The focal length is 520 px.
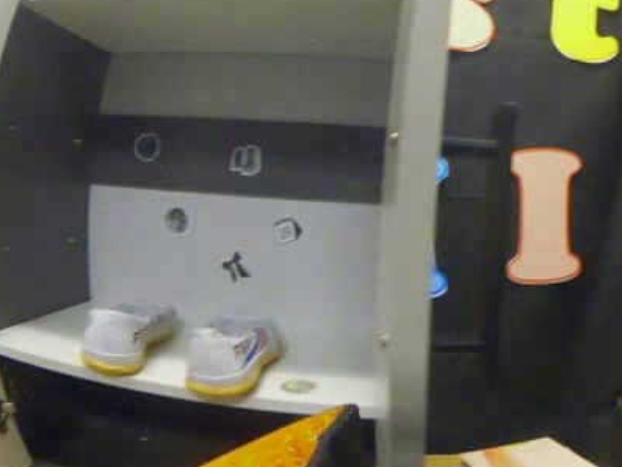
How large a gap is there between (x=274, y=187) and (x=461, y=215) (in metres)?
0.45

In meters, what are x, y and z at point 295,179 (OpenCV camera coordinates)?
(-0.022, -0.079, 0.663)

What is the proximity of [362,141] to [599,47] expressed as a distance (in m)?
0.65

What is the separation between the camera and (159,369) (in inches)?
19.32

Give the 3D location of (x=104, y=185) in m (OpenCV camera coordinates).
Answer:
(-0.315, -0.071, 0.703)

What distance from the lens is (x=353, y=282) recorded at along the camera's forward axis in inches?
26.09

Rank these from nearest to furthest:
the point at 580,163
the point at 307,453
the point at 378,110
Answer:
the point at 307,453 < the point at 378,110 < the point at 580,163

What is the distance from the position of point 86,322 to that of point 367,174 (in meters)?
0.44

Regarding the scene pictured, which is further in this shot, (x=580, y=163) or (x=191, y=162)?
(x=580, y=163)

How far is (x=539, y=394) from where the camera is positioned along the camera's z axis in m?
0.93

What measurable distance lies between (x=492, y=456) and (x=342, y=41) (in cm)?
72.6

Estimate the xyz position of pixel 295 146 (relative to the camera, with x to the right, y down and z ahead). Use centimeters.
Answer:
(-2.4, -12.8, 66.0)

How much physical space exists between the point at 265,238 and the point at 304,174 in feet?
0.36

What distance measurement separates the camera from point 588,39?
0.87 meters

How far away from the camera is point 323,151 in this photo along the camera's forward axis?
2.149ft

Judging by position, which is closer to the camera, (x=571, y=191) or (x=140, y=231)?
(x=140, y=231)

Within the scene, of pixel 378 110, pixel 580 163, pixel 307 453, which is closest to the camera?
pixel 307 453

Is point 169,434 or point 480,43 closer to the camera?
point 169,434

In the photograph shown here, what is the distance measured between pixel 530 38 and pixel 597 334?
0.73 metres

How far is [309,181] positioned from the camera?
26.00 inches

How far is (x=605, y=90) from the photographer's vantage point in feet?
2.85

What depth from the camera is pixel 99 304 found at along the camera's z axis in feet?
2.33

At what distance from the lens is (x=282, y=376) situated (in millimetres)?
490
